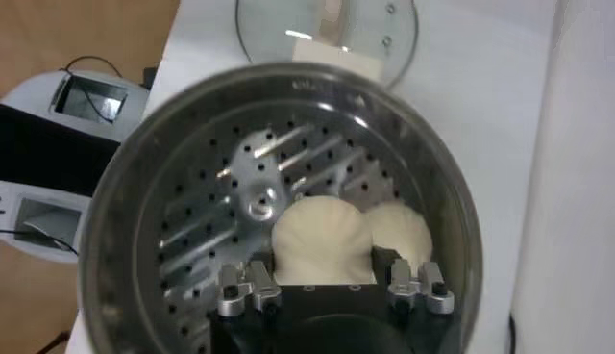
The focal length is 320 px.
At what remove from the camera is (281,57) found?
480 millimetres

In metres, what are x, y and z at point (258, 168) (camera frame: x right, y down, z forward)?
(-0.050, -0.014, 0.308)

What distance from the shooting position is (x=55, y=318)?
1.089 m

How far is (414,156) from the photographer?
0.286 meters

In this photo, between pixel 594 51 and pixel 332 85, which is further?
pixel 594 51

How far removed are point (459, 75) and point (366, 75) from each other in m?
0.304

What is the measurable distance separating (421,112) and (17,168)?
0.866 metres

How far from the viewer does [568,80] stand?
0.485 metres

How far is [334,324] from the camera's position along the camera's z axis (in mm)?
133

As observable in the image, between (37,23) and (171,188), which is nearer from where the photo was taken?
(171,188)

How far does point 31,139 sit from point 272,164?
72.2 centimetres

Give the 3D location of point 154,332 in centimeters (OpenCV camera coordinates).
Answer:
(-13.7, 13.1, 27.6)

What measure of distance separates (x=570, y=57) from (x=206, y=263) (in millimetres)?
609

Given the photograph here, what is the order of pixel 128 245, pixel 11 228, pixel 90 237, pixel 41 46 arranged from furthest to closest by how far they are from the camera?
pixel 41 46 > pixel 11 228 > pixel 128 245 > pixel 90 237

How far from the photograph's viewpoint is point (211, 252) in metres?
0.295

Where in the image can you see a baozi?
[322,240]

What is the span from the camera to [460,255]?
26.3 centimetres

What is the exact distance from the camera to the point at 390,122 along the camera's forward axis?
277mm
